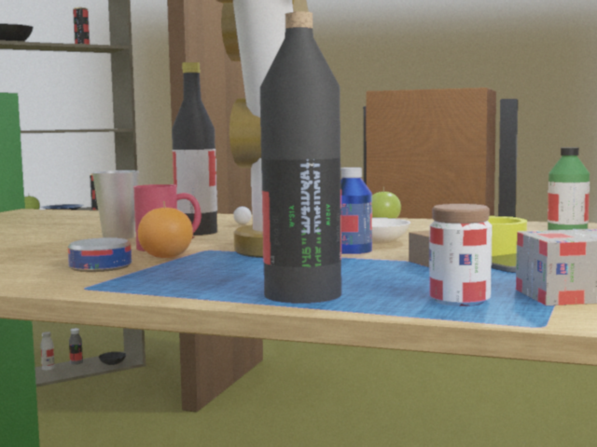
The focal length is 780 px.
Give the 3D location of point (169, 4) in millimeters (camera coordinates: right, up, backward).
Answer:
(-380, 647, -2304)

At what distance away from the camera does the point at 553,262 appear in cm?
80.9

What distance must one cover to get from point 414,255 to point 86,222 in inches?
31.11

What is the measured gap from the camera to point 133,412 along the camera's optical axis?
2.46 m

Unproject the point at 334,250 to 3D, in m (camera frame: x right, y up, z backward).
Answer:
(0.039, -0.030, -0.854)

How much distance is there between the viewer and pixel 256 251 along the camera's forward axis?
1129 millimetres

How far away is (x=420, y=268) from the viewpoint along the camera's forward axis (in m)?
1.03

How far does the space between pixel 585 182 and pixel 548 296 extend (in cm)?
57.9

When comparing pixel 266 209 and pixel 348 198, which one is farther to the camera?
pixel 348 198

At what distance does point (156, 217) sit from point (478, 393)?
5.790 feet

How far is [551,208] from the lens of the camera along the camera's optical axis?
53.10 inches

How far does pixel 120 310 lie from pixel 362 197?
0.42 m

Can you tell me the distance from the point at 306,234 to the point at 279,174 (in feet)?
0.23

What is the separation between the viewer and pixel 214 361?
2.56 metres

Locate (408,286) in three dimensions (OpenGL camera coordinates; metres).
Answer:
(0.129, -0.074, -0.923)

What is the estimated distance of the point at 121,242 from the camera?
107.1 cm

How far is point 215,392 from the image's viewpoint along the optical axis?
2.57 meters

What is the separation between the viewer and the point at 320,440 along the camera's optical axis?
7.280 feet

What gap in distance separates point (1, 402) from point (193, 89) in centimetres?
93.9
